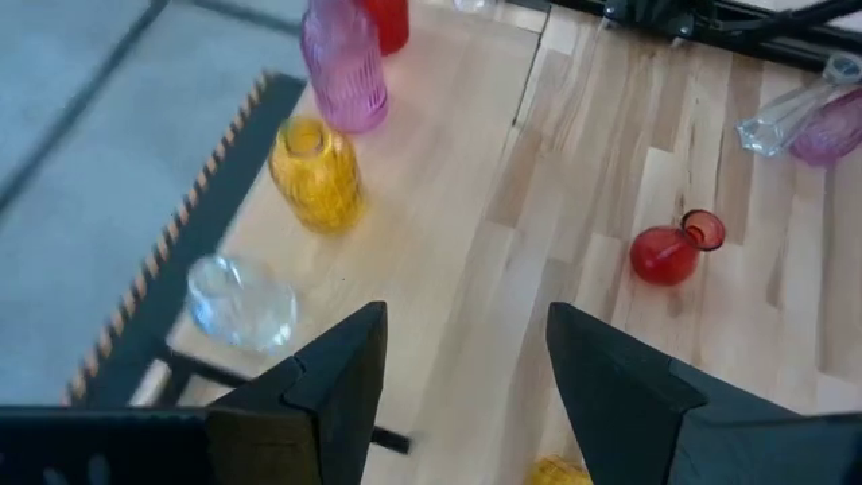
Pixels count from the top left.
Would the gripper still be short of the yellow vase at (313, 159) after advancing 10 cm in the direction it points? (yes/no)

yes

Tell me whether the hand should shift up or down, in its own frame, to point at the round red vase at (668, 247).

To aim directly at the round red vase at (668, 247), the end effector must shift, in its own frame, down.

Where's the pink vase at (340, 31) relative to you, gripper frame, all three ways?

For the jaws to reach the pink vase at (340, 31), they need to travel 8.0 cm left, 9.5 cm up and 25.7 cm forward.

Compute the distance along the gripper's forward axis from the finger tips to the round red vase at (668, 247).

Measured along the approach axis, the fingertips are short of the round red vase at (668, 247) by 32.7 cm.

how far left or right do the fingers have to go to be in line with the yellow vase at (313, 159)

To line the gripper up with the yellow vase at (313, 159), it needs to move 9.1 cm left.

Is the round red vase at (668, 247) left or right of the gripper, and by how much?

To be in line with the round red vase at (668, 247), the fingertips should slide 23.3 cm right.

